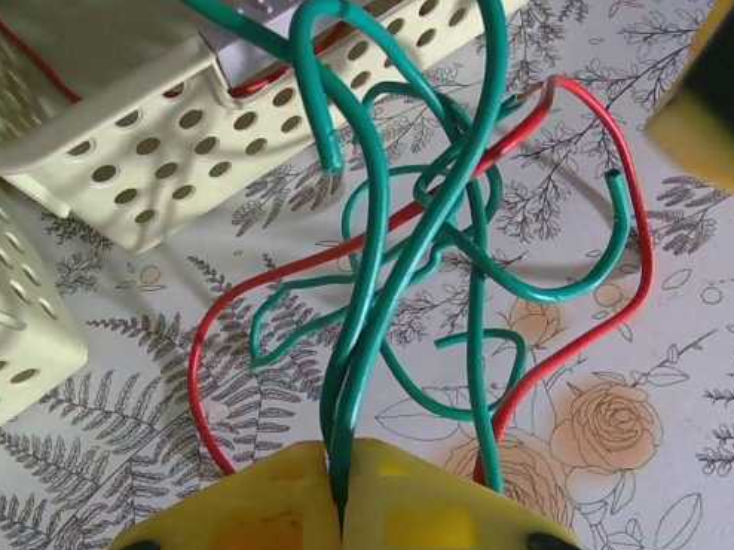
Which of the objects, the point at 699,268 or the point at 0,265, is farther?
the point at 699,268

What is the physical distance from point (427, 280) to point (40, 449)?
143mm

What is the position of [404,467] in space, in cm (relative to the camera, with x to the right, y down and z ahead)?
(0.5, 2.7, 8.1)

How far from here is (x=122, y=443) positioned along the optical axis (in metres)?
0.19

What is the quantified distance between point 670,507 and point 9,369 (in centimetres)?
19.7

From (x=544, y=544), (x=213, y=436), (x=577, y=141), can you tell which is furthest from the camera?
(x=577, y=141)

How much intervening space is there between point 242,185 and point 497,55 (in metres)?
0.14

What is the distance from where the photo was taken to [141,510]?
181 mm

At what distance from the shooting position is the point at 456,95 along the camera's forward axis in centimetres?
22.6

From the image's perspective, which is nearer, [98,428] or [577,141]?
[98,428]

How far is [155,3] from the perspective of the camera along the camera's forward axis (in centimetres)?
24.9

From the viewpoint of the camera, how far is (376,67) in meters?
0.20

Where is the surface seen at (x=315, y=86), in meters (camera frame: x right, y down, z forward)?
(-0.008, -0.030, 0.090)

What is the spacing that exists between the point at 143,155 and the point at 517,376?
0.13 meters

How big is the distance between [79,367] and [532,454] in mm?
151

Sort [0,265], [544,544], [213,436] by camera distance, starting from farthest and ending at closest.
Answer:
[213,436] > [0,265] > [544,544]

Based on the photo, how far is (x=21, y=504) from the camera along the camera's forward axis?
0.18 m

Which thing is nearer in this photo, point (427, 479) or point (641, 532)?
point (427, 479)

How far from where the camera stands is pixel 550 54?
23.0 centimetres

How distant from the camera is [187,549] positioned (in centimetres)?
6.2

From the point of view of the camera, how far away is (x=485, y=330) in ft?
0.63

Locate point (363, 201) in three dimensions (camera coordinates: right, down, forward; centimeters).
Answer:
(-0.2, -2.7, 21.3)

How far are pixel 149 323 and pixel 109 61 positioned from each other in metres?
0.12
